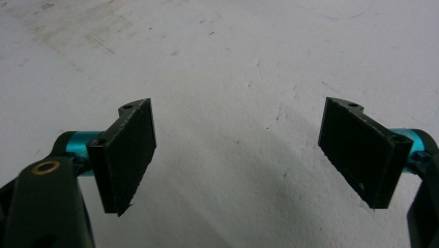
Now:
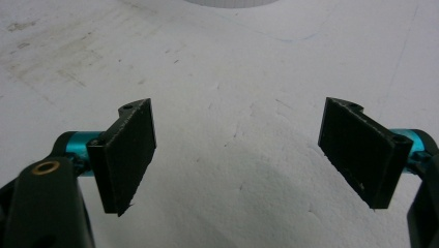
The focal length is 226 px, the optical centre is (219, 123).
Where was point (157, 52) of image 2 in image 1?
[191, 21]
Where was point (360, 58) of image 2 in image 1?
[416, 42]
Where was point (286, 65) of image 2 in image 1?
[332, 45]
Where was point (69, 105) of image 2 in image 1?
[98, 74]
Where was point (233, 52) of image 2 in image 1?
[273, 27]
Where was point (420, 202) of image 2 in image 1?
on the gripper
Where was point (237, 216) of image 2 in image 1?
[282, 205]
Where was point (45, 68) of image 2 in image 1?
[71, 32]
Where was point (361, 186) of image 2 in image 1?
on the gripper
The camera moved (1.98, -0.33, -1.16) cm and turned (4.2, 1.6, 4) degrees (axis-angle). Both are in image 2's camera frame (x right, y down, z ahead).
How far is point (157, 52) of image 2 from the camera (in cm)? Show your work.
Same point in image 1: (191, 21)
Lens distortion: small
Without the rotation = (191, 21) rotated by (-4.2, -1.6, -4) degrees = (179, 42)
Shift in x = 179 − 157 = 22 px
Pixels from centre = 179 − 219 = -40 px
Depth = (focal length × move right − pixels from centre × move ahead) / shift = (226 × 1.98 − (-40) × (-1.16)) / 22 = (447.48 − 46.4) / 22 = 401.08 / 22 = 18.2 cm
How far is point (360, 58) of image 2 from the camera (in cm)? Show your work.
Same point in image 1: (416, 42)
Lens distortion: small
Without the rotation = (416, 42) rotated by (-4.2, -1.6, -4) degrees = (395, 49)
Shift in x = 395 − 360 = 35 px
Pixels from centre = 395 − 219 = 176 px
Depth = (focal length × move right − pixels from centre × move ahead) / shift = (226 × 1.98 − 176 × (-1.16)) / 35 = (447.48 − (-204.16)) / 35 = 651.64 / 35 = 18.6 cm
